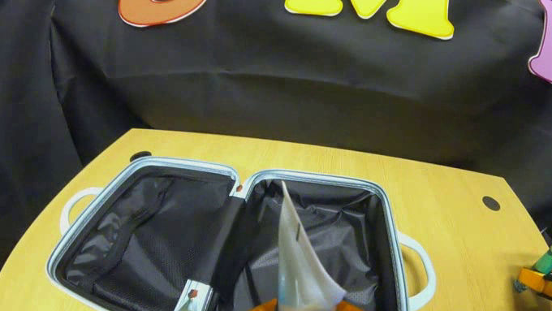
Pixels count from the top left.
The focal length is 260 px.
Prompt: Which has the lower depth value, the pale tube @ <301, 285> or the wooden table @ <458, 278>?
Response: the pale tube

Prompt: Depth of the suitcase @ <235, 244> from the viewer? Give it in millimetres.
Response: 301 millimetres

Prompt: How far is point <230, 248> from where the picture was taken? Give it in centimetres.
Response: 29.1 centimetres

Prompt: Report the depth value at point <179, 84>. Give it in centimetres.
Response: 58.9 centimetres

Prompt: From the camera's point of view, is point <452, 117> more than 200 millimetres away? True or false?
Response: true

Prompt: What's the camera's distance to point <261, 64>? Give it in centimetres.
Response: 52.5 centimetres

